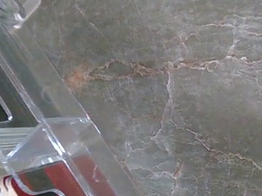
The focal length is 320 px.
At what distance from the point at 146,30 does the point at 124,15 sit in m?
0.016

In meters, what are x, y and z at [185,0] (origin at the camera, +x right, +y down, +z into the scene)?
(0.028, -0.051, 0.172)

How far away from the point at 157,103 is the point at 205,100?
2.7cm

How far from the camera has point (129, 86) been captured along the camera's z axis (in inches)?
7.41

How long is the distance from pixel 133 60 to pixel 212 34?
0.046 m

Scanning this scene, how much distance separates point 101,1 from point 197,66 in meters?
0.068

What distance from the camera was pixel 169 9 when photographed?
176 mm

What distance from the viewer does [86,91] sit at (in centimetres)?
20.1

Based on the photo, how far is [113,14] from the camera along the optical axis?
0.190 metres

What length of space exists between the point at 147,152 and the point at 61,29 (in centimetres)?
9.3

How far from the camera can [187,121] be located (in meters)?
0.174

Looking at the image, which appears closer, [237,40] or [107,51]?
[237,40]

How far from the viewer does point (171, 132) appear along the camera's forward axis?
178 mm

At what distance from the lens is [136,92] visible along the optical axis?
187mm

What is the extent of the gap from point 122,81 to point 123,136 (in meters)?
0.033

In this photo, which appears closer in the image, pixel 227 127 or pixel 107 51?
pixel 227 127

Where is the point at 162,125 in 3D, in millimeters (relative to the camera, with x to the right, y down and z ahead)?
(18, 16, 181)

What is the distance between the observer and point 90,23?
0.647ft

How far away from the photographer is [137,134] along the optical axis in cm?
18.8

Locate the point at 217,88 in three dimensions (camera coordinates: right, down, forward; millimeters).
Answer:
(45, -5, 166)
